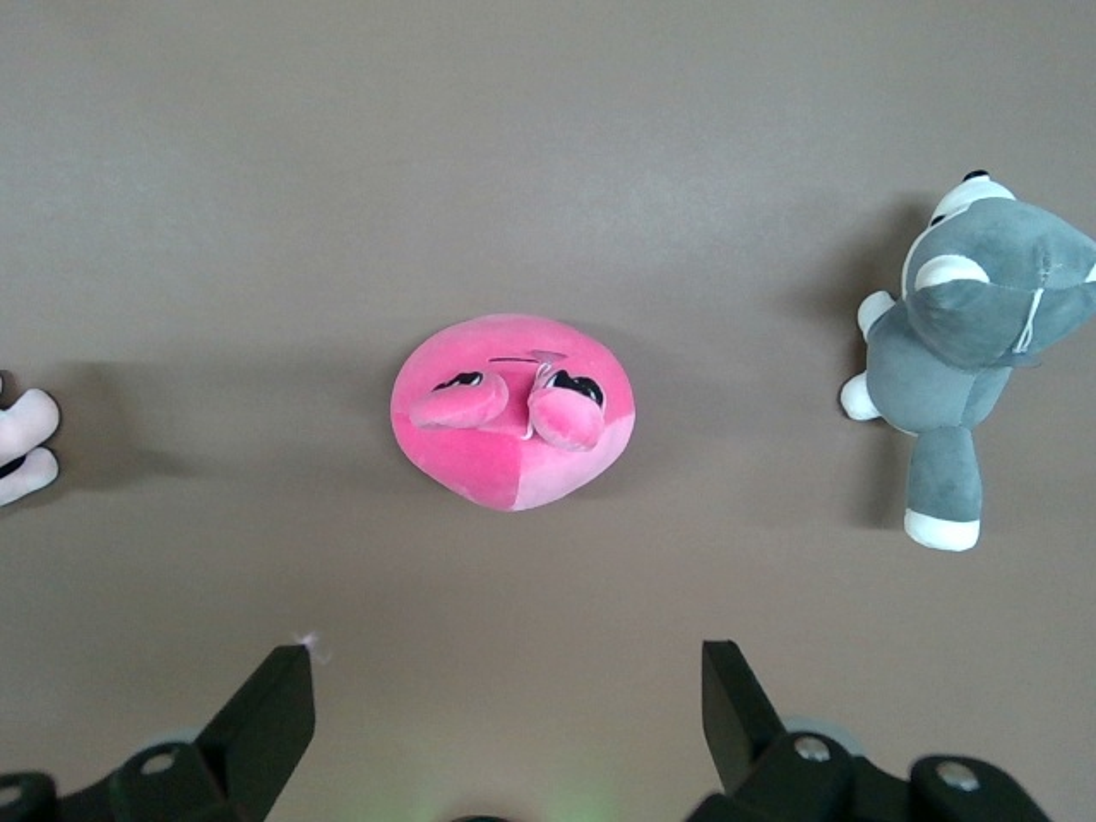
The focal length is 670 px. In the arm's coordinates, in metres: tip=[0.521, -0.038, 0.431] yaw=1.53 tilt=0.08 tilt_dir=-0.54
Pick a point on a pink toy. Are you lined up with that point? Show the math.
Pink toy: at (511, 403)
Where the gripper would land: (546, 435)
Offset right in the image: about -0.024 m
Offset up in the image: about 0.016 m
Image right, in the arm's axes = (cos(yaw), sin(yaw)) = (cos(1.53), sin(1.53)) = (0.041, 0.999)
Image up, in the arm's axes = (-sin(yaw), cos(yaw)) = (-0.999, 0.041)
Move = offset right * image right + offset up * image up = -0.024 * (0.041, 0.999) + 0.016 * (-0.999, 0.041) = (-0.017, -0.023) m
Target = tip + move = (0.521, -0.038) + (-0.017, -0.023) = (0.504, -0.061) m
Distance to move = sqrt((-0.017)^2 + (-0.023)^2) = 0.029 m
Lined up (within 0.02 m)? 0.029 >= 0.02, so no
